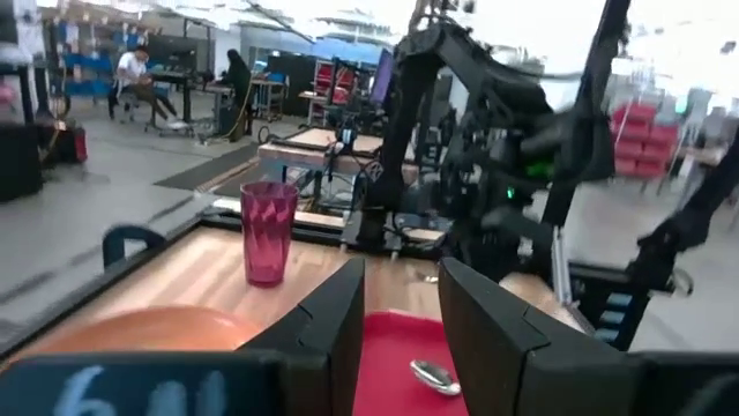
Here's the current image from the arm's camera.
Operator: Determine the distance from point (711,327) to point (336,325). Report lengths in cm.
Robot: 335.5cm.
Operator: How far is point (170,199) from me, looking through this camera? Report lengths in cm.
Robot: 353.0cm.
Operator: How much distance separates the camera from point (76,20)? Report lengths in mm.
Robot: 4595mm.
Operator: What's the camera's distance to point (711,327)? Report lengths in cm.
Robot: 244.3cm.
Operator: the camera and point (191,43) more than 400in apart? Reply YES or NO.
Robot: NO.
